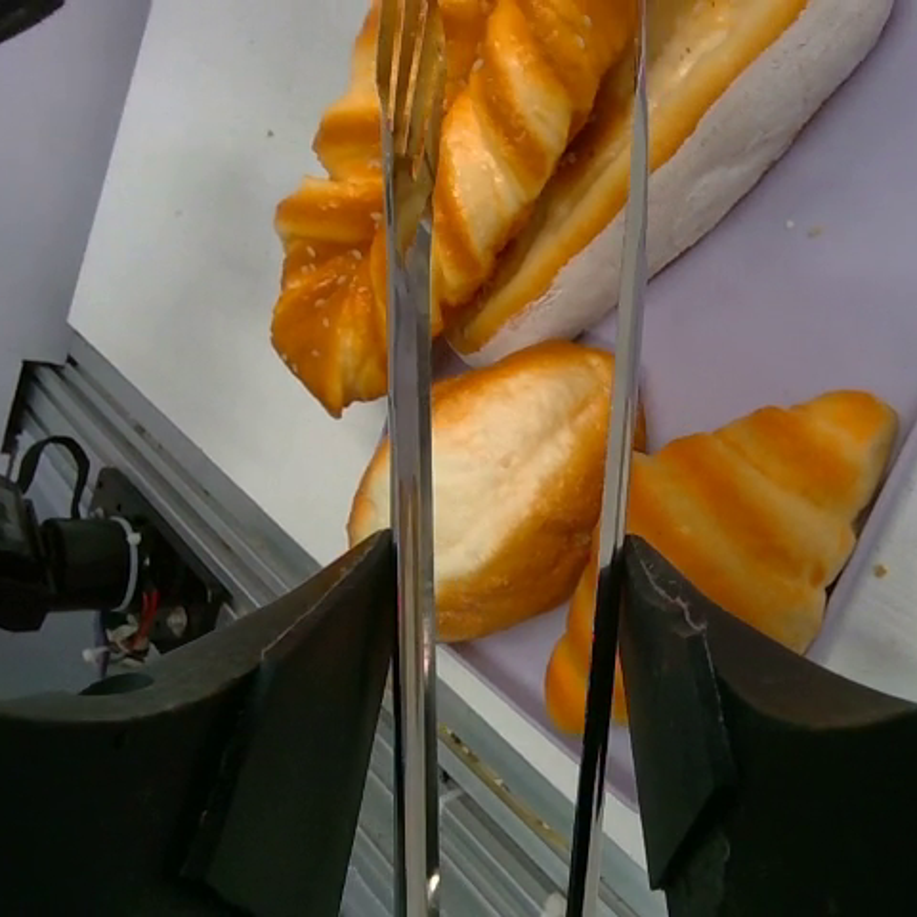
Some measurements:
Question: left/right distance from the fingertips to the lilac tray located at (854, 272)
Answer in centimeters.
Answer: right 10.8 cm

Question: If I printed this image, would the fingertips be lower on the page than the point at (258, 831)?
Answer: no

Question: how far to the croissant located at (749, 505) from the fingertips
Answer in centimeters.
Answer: roughly 9.4 cm

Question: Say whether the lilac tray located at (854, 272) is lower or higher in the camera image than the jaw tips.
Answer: higher

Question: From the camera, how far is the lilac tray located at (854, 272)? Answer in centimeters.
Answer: roughly 24.1 cm

